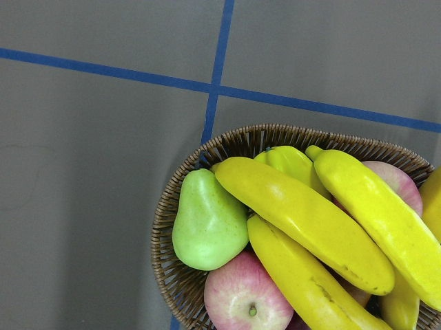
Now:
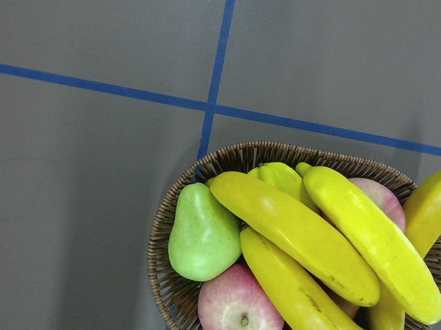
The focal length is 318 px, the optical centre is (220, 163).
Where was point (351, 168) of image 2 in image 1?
[364, 150]
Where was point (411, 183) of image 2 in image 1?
[428, 165]
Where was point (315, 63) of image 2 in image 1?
[325, 39]
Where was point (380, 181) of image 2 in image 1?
[395, 163]
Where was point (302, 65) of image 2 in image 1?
[311, 41]
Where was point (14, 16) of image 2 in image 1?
out of view
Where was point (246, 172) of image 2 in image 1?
[253, 156]
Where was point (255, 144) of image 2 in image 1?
[263, 126]
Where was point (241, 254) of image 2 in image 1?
[248, 243]
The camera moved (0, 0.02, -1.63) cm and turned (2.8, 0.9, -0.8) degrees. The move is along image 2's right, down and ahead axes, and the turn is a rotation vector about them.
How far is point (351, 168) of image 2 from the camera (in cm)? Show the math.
In image 1: (364, 150)
Lens distortion: small
Without the rotation = (364, 150) rotated by (-2.8, -0.9, 0.8) degrees = (358, 168)
Parallax in x = 358 - 351 = 7 px, too small to triangulate
Depth by eye: about 33.1 cm
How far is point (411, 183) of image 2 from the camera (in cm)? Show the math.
In image 1: (428, 165)
Lens distortion: small
Without the rotation = (428, 165) rotated by (-2.8, -0.9, 0.8) degrees = (421, 183)
Parallax in x = 421 - 411 = 10 px
Pixels from centre = 421 - 220 = 201 px
Depth = (focal length * move right - pixels from centre * move ahead) / parallax = (318 * 0 - 201 * (-1.63)) / 10 = (0 - (-327.63)) / 10 = 327.63 / 10 = 32.8 cm
